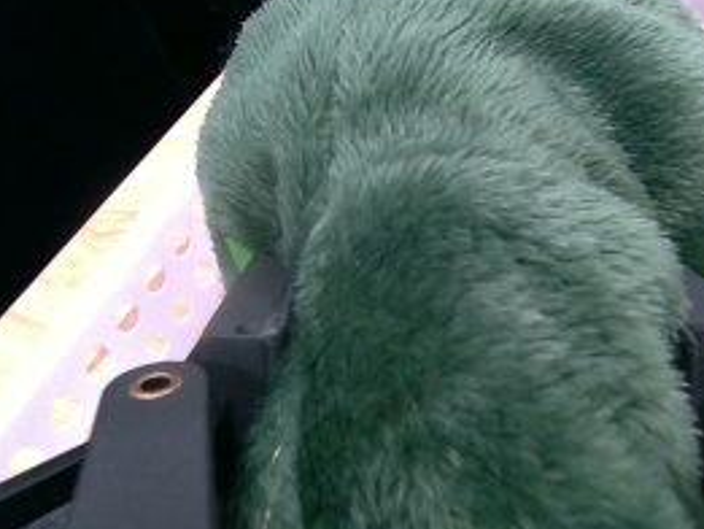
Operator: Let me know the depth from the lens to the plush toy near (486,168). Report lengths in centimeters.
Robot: The camera is 7.0 cm from the plush toy near (486,168).
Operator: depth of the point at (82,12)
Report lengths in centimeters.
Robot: Depth: 97.6 cm.
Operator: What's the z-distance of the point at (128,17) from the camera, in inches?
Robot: 41.5 in or so.
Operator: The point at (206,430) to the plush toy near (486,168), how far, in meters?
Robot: Just about 0.043 m.
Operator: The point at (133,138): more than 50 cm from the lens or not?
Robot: yep
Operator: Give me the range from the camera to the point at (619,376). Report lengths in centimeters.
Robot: It's 6.2 cm away.
